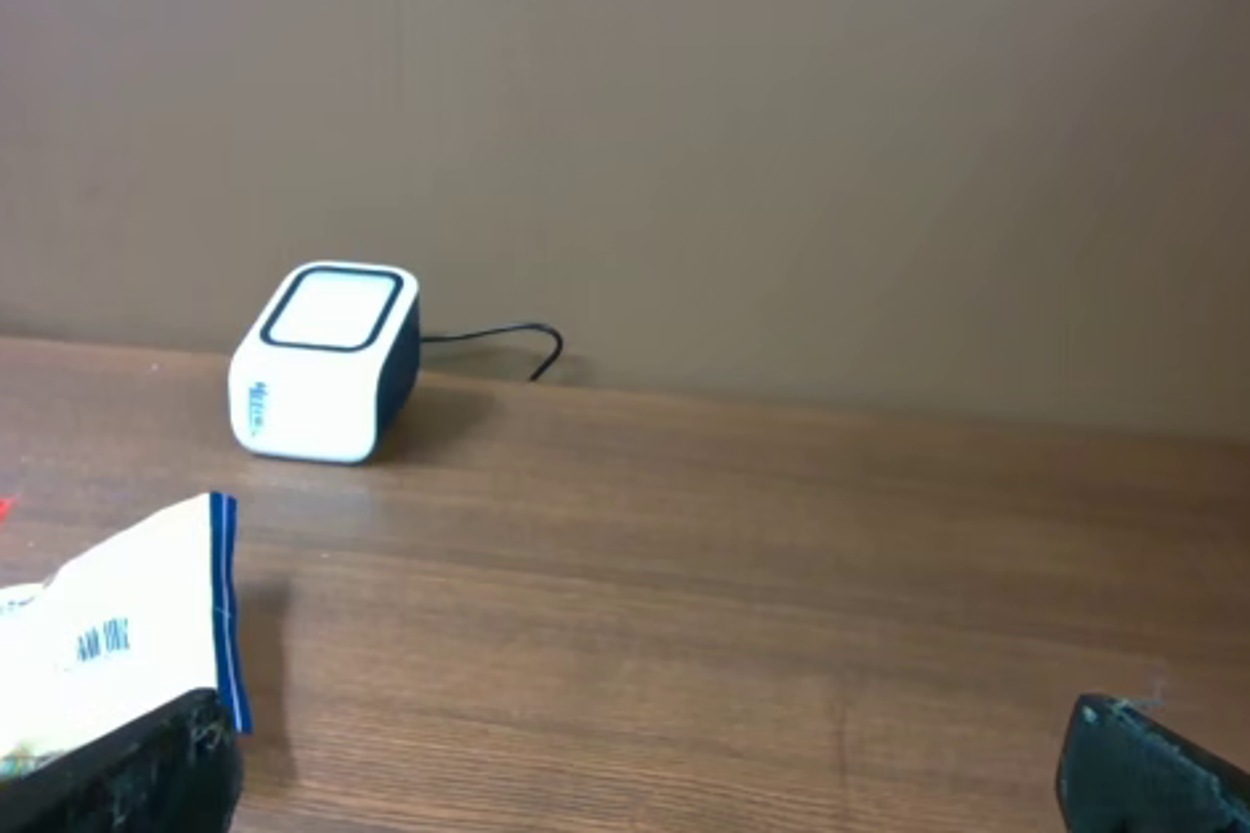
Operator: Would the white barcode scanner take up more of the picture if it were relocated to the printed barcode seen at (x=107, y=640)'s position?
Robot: yes
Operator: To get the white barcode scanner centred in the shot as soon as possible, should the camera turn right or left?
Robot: left
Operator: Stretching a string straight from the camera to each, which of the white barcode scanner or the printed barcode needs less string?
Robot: the printed barcode
